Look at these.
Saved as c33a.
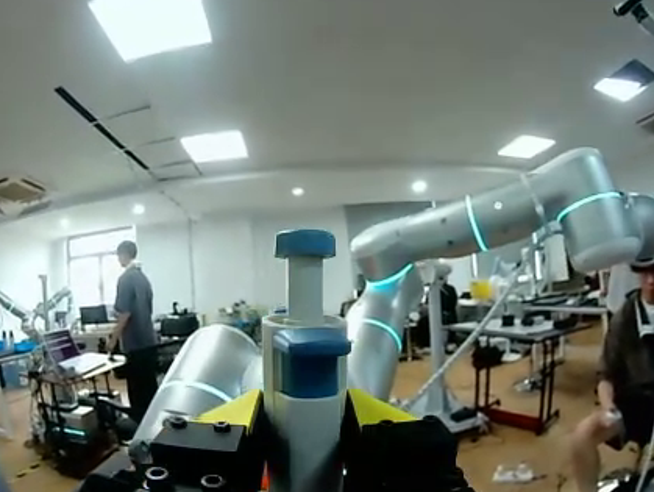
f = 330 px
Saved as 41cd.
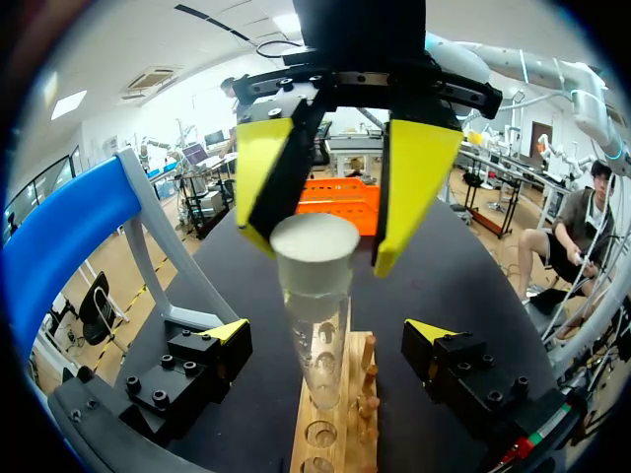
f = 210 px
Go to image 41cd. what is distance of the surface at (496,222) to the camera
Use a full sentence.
The distance between the camera and the surface at (496,222) comes out to 2.02 metres.

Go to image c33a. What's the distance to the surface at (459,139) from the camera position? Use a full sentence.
Looking through the camera, the surface at (459,139) is about 3.52 metres away.

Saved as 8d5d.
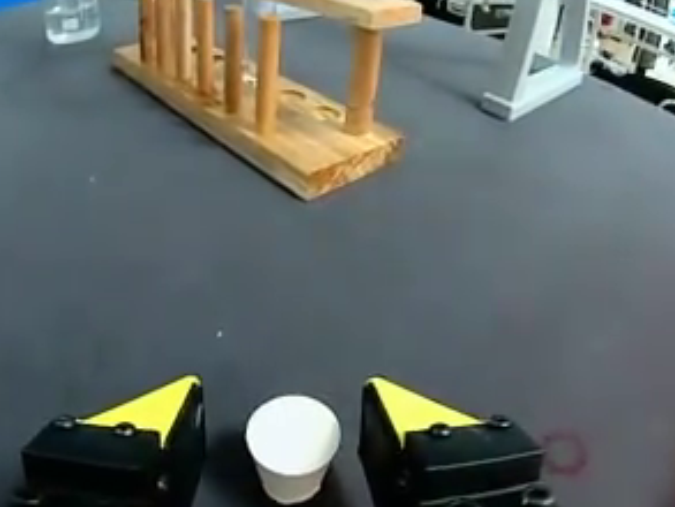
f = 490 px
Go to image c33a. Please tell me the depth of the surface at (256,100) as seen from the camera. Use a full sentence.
The range from the camera to the surface at (256,100) is 2.44 metres.

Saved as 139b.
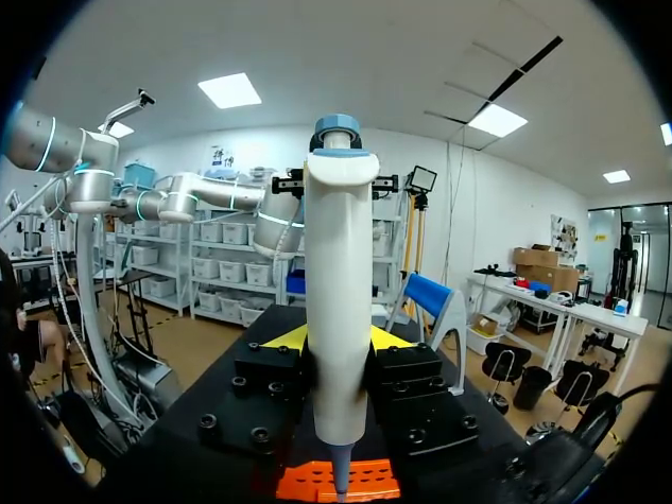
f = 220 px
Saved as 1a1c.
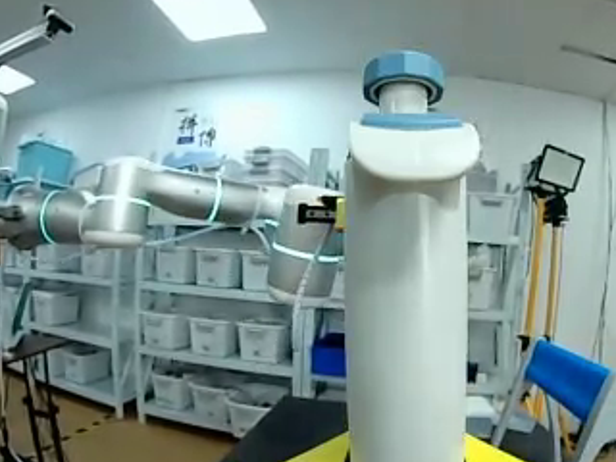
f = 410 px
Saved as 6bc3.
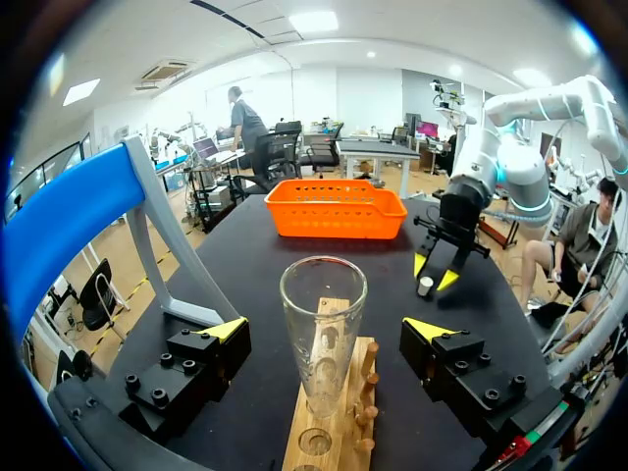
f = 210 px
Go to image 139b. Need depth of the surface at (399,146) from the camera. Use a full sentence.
Looking through the camera, the surface at (399,146) is about 2.67 metres away.

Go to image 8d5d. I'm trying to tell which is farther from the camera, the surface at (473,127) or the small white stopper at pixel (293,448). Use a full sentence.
Of the pair the surface at (473,127) and the small white stopper at pixel (293,448), the one farther out is the surface at (473,127).

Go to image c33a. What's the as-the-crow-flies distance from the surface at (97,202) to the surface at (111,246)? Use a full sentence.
Going straight from the surface at (97,202) to the surface at (111,246) covers 1.80 metres.

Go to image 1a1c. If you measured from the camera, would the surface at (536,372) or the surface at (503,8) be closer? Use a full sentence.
The nearer to the camera, of the surface at (536,372) and the surface at (503,8), is the surface at (536,372).

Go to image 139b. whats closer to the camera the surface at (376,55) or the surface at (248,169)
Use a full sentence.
From the camera's viewpoint, the closer of the surface at (376,55) and the surface at (248,169) is the surface at (376,55).

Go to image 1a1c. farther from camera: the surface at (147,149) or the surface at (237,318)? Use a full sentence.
Looking at the surface at (147,149) and the surface at (237,318), the one further back is the surface at (147,149).

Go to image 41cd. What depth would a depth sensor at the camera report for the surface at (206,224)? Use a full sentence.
Relative to the camera, the surface at (206,224) sits at a depth of 2.09 metres.

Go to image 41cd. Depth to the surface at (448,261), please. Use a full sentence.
The camera sees the surface at (448,261) at a depth of 0.37 metres.

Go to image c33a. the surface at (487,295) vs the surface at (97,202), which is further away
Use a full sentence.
Of the surface at (487,295) and the surface at (97,202), the more distant from the viewpoint is the surface at (487,295).

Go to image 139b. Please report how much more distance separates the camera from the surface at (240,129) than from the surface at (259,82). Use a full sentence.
Behind the surface at (259,82), at a greater camera distance, sits the surface at (240,129), by 0.98 metres.

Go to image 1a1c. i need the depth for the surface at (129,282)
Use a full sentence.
The depth of the surface at (129,282) is 2.77 metres.

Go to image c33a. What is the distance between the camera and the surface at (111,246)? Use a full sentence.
Along the camera's viewing axis, the surface at (111,246) is 5.01 metres out.

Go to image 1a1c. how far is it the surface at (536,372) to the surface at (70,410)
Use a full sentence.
Measured point to point, the surface at (536,372) and the surface at (70,410) are 3.08 metres apart.

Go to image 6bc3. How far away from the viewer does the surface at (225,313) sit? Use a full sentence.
The surface at (225,313) sits 0.24 metres from the camera.

